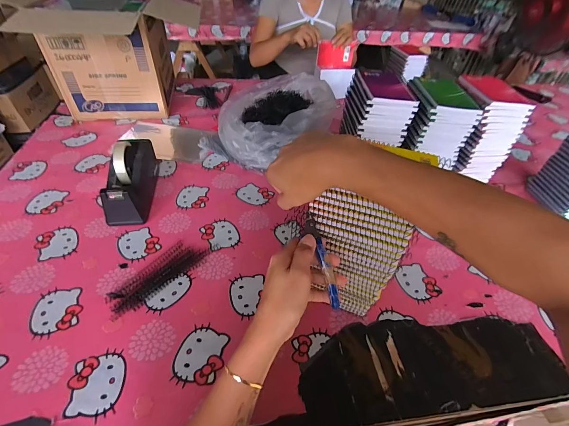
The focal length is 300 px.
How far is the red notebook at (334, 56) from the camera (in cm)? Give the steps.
Edges: (317, 55), (355, 55)
True span ≈ 13.8 cm
Span in pixels = 355 − 317 = 38 px
Distance from the camera = focal length × true span / span in pixels = 300 × 13.8 / 38 = 108.9 cm
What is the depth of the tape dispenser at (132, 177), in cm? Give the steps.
Edges: (140, 139), (119, 226)
True span ≈ 19.6 cm
Span in pixels = √((140 − 119)² + (226 − 139)²) = 89 px
Distance from the camera = focal length × true span / span in pixels = 300 × 19.6 / 89 = 66.1 cm
